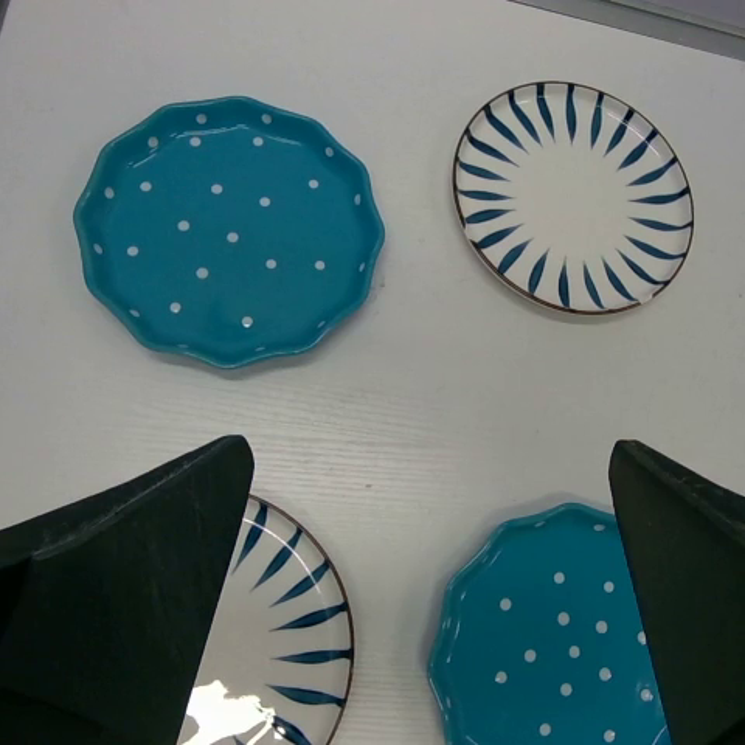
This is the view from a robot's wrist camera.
Which side edge of the image is the teal plate near (540, 660) close to, right or left? -> Right.
Suppose the image is cut down the middle and the two halves trade places. Would the part of the teal plate near (540, 660) then sit in the right-hand half? -> No.
